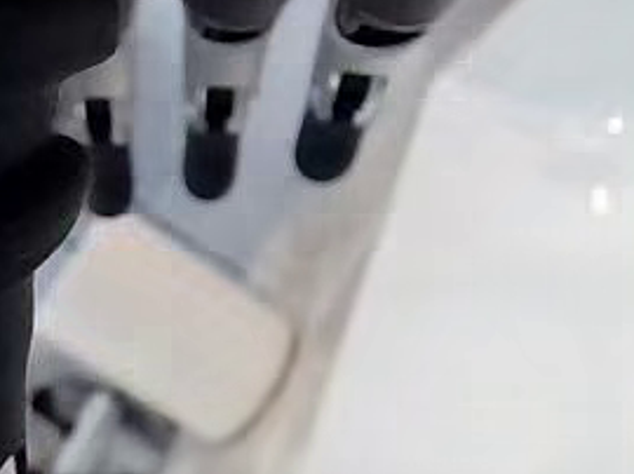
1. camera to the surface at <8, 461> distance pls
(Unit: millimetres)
Looks like 66 mm.
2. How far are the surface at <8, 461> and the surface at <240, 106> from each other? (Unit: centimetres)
That's roughly 8.9 cm.
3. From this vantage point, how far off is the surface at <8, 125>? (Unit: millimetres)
Depth: 52 mm.
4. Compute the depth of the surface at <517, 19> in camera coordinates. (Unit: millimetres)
I'd estimate 390 mm.
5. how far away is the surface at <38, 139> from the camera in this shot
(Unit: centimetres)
About 5.8 cm from the camera.
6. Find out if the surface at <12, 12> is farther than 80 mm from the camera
No.
